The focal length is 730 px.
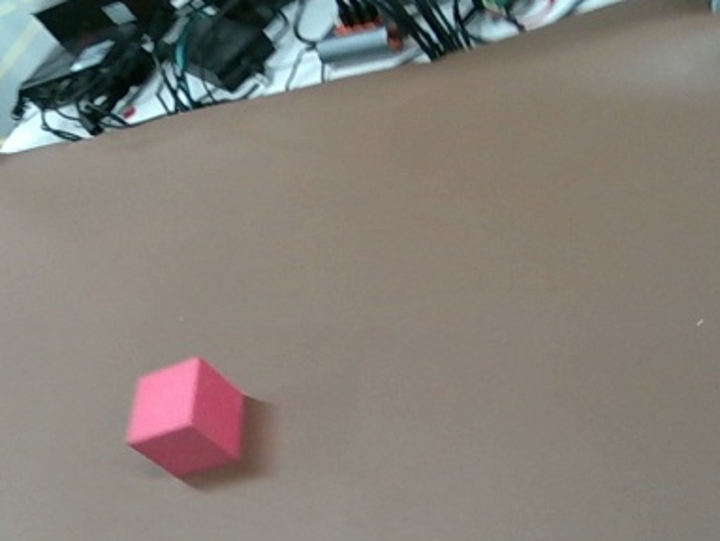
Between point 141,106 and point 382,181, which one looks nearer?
point 382,181

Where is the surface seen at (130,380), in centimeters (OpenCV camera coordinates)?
(-20.9, 10.0, 64.4)

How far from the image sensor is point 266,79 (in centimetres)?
88.6

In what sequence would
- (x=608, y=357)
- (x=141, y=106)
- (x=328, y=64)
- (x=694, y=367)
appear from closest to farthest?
(x=694, y=367)
(x=608, y=357)
(x=328, y=64)
(x=141, y=106)

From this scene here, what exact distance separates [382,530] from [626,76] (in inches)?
15.12

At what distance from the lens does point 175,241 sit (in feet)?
2.468

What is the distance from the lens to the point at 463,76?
683 mm

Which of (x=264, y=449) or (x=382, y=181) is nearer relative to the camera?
(x=264, y=449)

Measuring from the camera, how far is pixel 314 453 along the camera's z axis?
0.498 meters

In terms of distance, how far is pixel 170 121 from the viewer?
3.063ft

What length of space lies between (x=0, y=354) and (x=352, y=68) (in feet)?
1.660

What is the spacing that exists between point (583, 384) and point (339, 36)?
20.14 inches

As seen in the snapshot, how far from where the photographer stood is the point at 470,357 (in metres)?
0.487

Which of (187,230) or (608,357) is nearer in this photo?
(608,357)

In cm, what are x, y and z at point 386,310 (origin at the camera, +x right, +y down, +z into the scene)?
(1.9, 3.1, 55.0)

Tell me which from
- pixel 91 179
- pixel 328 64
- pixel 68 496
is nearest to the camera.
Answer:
pixel 68 496

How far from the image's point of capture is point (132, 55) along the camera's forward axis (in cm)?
106.1

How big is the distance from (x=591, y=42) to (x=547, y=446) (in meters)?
0.359

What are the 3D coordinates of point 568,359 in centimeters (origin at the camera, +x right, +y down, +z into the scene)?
(12.6, 5.5, 45.4)

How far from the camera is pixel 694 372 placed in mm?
412

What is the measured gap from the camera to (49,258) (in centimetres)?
87.2

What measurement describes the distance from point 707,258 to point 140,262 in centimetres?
53.6

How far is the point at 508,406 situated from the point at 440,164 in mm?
242
